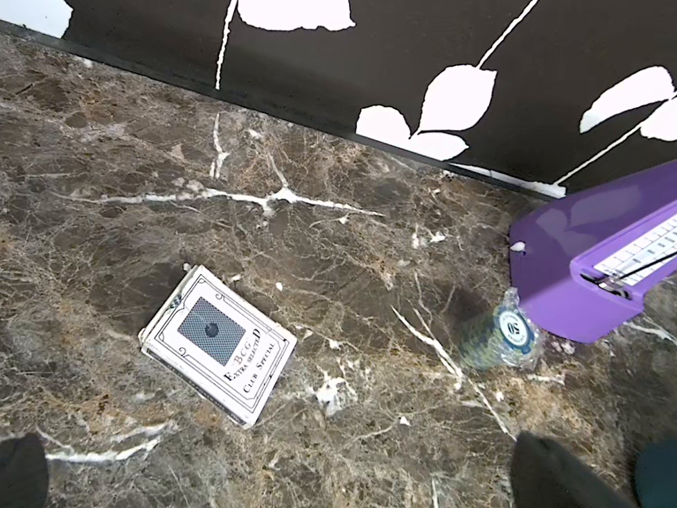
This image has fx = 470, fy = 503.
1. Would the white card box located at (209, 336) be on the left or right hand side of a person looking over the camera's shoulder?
Left
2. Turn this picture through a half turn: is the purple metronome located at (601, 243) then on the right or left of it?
Left
